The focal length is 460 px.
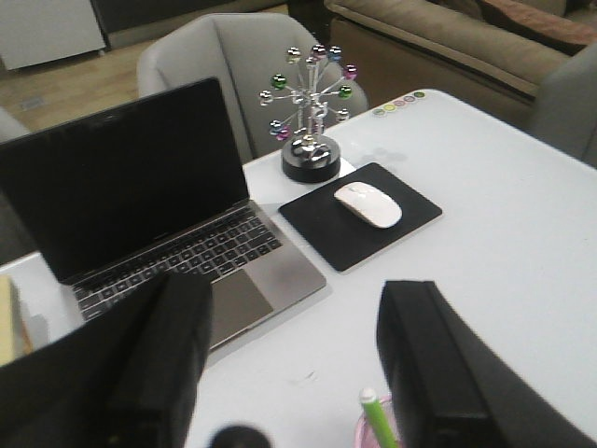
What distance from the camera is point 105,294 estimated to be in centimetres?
61.2

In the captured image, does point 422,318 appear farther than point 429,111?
No

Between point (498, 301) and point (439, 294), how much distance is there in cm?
54.2

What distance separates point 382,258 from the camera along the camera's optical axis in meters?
0.651

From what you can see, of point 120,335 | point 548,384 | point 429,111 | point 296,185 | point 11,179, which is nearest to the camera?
point 120,335

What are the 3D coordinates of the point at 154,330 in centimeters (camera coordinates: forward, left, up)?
(9.2, 2.9, -2.5)

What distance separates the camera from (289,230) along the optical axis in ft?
2.299

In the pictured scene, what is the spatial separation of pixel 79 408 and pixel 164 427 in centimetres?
1.5

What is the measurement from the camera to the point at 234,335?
55.9cm

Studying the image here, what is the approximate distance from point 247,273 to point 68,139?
27.9cm

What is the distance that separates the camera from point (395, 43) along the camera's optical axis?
153.4 centimetres

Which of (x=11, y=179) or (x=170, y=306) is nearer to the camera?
(x=170, y=306)

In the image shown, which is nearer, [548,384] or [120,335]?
[120,335]

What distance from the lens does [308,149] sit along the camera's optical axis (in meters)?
0.775

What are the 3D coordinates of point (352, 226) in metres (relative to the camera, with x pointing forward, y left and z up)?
(0.698, -0.081, -0.035)

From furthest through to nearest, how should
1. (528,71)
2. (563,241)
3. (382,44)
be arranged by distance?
(382,44) > (528,71) > (563,241)

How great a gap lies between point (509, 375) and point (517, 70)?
4.348 ft

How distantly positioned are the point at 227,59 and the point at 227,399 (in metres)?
0.681

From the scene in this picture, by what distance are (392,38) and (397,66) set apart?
9.3 centimetres

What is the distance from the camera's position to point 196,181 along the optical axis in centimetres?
67.3

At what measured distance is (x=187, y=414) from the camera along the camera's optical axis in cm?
9.1

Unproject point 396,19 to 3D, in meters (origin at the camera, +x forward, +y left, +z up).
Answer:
(1.515, -0.322, 0.606)

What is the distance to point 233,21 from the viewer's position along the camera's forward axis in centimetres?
93.9
